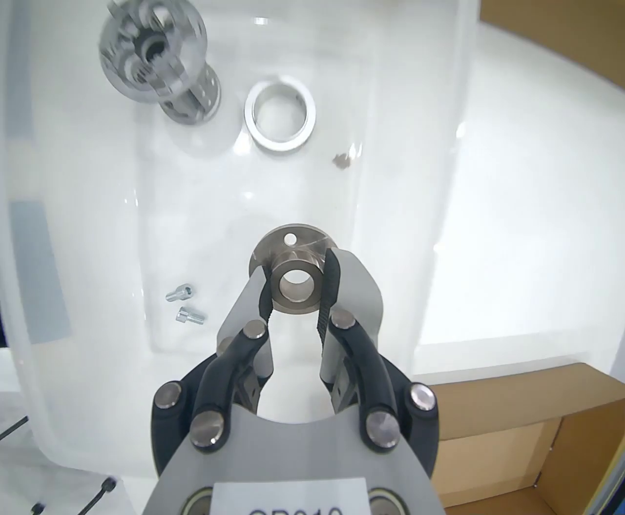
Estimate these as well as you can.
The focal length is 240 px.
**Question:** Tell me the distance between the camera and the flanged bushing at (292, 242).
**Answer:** 12.7 cm or so.

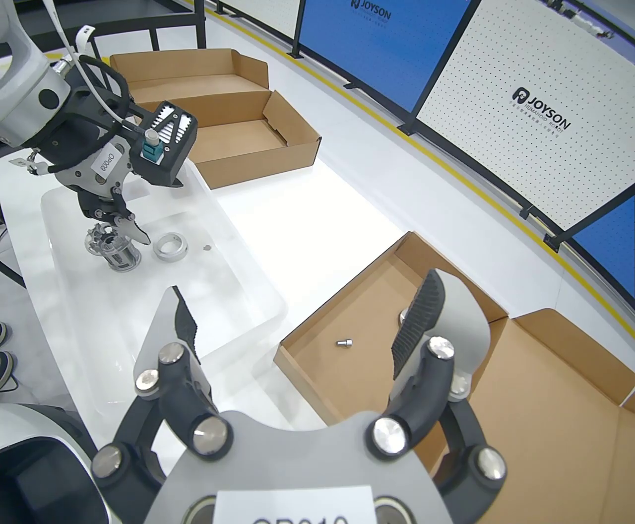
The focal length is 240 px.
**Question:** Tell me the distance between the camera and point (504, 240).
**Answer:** 131.7 cm or so.

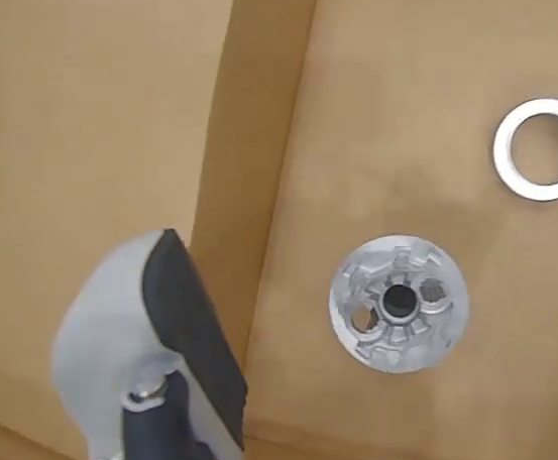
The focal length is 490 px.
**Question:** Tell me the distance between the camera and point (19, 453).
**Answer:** 23.6 cm or so.

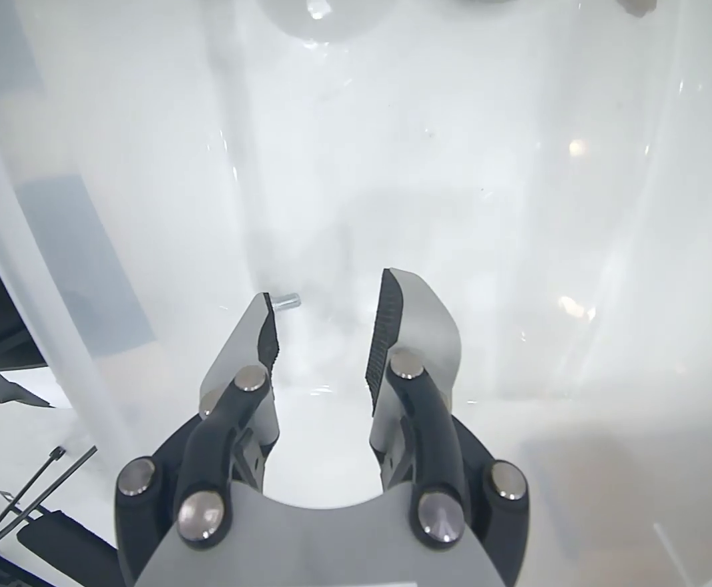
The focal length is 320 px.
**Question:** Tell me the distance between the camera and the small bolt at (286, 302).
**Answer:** 16.3 cm or so.

